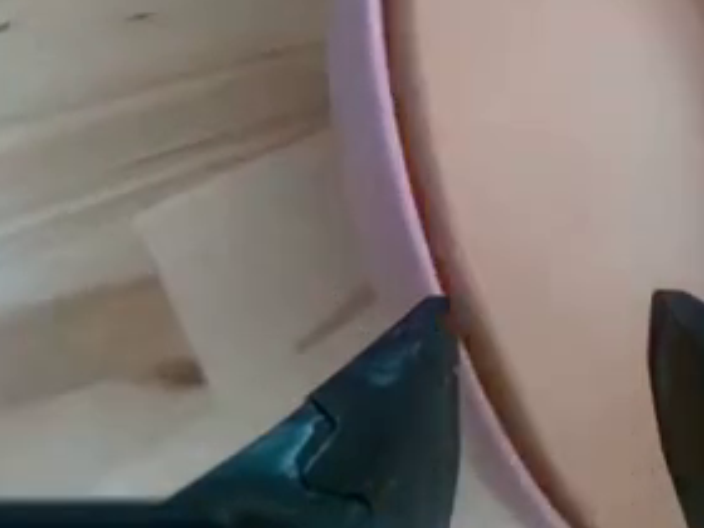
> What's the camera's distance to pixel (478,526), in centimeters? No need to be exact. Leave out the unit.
22
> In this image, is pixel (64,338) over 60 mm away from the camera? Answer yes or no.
yes
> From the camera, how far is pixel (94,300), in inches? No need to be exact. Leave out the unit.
6
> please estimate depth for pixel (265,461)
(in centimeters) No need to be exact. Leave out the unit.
7
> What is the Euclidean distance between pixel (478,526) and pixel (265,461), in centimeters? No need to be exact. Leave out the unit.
17
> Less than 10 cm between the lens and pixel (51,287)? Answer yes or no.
no
